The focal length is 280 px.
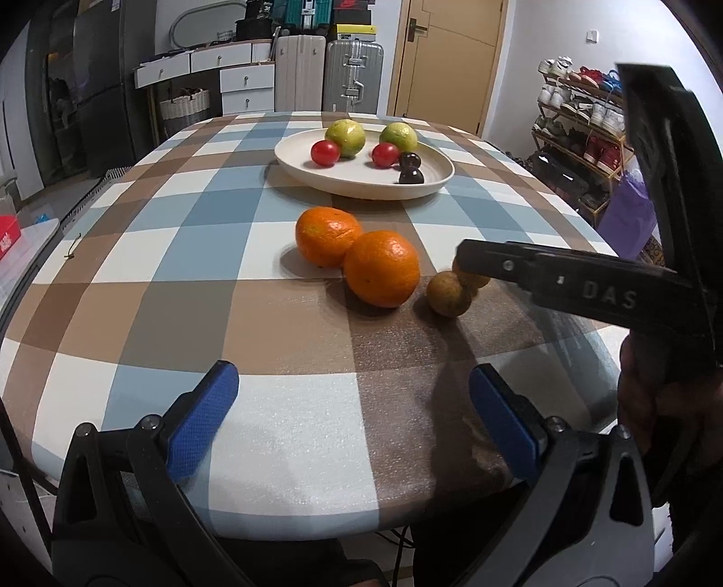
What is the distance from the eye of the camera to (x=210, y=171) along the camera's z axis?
0.922 feet

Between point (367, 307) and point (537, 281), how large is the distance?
0.302ft

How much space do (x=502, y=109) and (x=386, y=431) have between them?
274.0 centimetres

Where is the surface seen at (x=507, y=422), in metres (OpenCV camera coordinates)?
(0.050, 0.046, 0.073)

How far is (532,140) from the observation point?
1.635 meters

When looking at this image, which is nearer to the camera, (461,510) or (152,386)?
(461,510)

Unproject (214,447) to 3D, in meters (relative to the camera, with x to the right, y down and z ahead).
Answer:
(-0.058, 0.069, 0.091)

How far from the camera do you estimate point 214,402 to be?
8.5 cm

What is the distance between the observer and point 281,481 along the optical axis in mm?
86

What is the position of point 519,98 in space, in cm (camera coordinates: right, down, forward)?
(137.6, -153.2, 162.4)

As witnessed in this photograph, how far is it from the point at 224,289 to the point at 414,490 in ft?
0.480

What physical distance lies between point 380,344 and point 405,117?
2.422m

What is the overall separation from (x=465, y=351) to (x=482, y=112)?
271.8 cm

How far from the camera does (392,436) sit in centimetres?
10.5

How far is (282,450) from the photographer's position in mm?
96

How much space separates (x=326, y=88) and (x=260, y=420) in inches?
71.01

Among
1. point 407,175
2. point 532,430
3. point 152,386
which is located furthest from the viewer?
point 407,175

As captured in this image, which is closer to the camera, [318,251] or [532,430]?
[532,430]

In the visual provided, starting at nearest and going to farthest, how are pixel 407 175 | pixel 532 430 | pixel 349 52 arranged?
pixel 532 430, pixel 407 175, pixel 349 52

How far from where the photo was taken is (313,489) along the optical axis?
8.6 cm

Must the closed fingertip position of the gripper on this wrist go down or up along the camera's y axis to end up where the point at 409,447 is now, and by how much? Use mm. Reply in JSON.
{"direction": "down", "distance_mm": 35}

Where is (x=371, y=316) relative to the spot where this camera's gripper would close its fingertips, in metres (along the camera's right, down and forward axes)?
(0.010, -0.016, 0.022)

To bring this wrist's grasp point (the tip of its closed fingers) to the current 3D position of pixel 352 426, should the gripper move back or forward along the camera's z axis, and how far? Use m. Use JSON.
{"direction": "back", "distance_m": 0.023}

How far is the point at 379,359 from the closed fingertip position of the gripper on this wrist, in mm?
14

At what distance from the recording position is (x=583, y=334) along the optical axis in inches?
6.07

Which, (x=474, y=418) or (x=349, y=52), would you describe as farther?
(x=349, y=52)

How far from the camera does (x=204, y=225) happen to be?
0.201m
